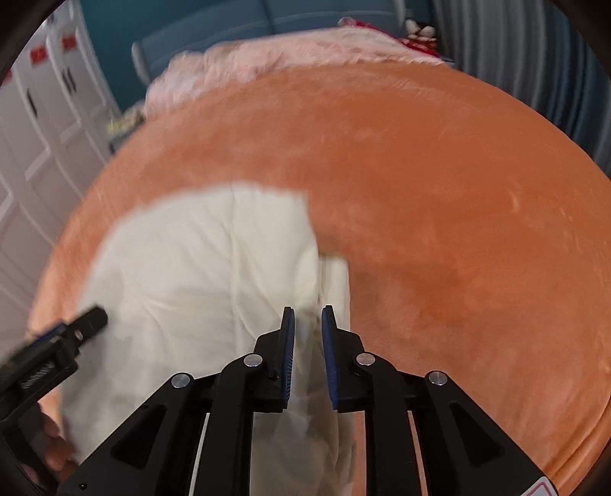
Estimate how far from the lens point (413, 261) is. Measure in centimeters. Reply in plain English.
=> The scene depth at point (413, 261) is 19 centimeters.
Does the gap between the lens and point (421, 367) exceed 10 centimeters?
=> Yes.
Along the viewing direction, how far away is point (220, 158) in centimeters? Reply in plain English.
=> Relative to the camera, point (220, 158) sits at a depth of 38 centimeters.
